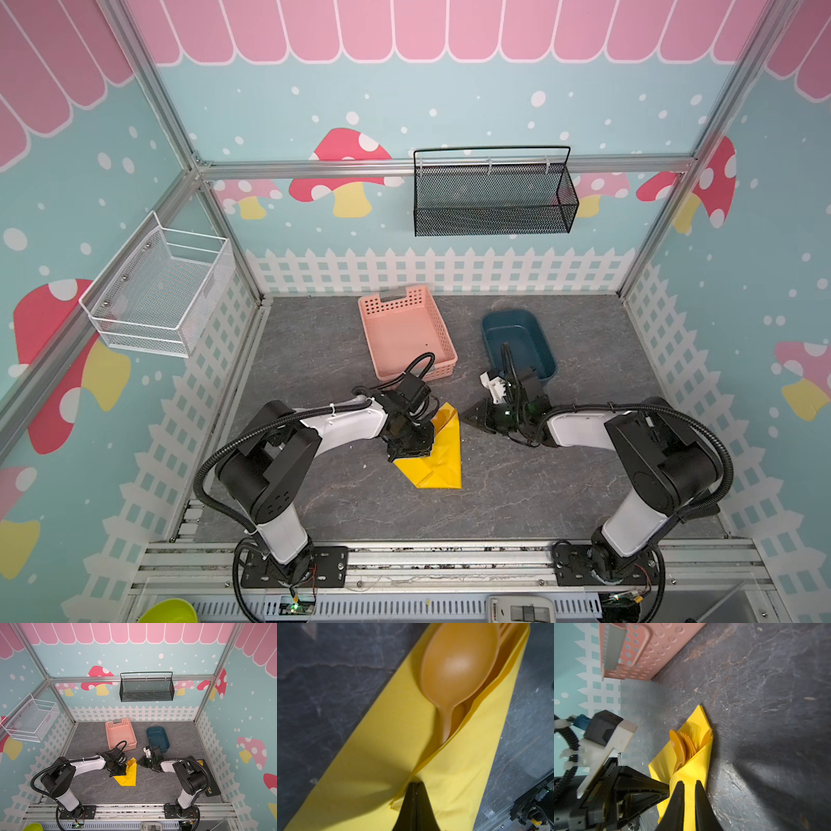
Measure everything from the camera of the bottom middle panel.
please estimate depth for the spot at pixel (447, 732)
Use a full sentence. The spot at pixel (447, 732) sits 8.2 centimeters from the camera.
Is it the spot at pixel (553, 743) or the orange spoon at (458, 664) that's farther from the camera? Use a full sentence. For the spot at pixel (553, 743) versus the orange spoon at (458, 664), the deeper object is the spot at pixel (553, 743).
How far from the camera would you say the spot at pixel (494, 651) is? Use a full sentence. The spot at pixel (494, 651) appears at a camera distance of 6.2 centimeters.
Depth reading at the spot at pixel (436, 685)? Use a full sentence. The z-distance from the camera to the spot at pixel (436, 685) is 6.3 centimeters.
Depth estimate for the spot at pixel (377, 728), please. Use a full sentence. The depth of the spot at pixel (377, 728) is 6.6 centimeters.
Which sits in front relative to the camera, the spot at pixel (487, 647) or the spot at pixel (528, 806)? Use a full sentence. Comparing how far the spot at pixel (487, 647) and the spot at pixel (528, 806) are from the camera, the nearer is the spot at pixel (487, 647).
